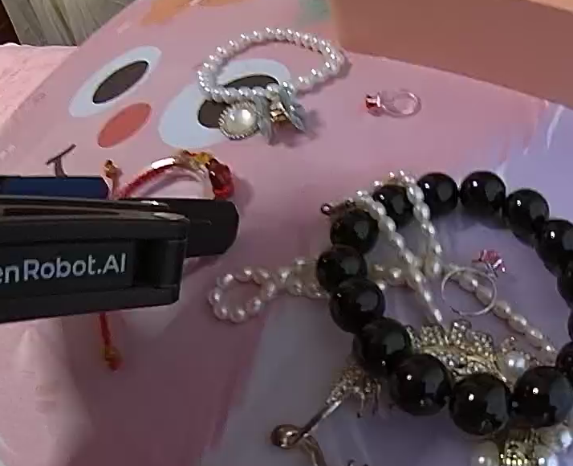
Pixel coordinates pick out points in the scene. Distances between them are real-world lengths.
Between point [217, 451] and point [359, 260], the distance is 7.0 centimeters.
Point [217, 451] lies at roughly 13.5 centimeters from the camera.
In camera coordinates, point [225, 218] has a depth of 16.9 centimeters.
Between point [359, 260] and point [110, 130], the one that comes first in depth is point [359, 260].
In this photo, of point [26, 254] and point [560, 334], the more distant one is point [560, 334].
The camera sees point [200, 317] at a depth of 16.5 centimeters.
